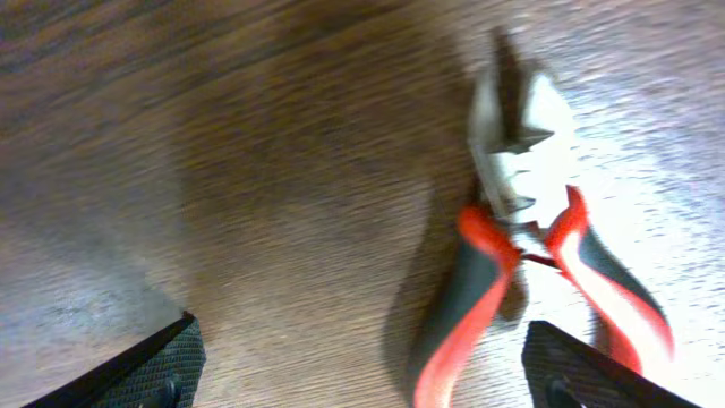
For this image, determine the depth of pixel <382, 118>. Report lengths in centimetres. 7.0 cm
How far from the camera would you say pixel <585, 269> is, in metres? 0.075 m
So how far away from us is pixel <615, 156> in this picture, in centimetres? 7.5 cm
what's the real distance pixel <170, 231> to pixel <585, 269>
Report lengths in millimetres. 89 mm
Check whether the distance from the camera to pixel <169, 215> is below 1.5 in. no
